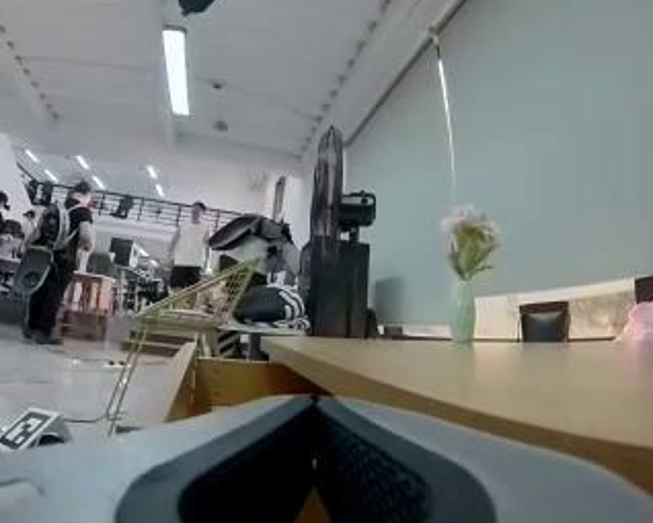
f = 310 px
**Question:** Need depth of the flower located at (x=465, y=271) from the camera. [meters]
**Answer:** Approximately 0.59m

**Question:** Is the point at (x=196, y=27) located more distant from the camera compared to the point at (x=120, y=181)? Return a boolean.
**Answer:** False

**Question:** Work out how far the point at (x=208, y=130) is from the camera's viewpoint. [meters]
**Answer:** Approximately 3.63m

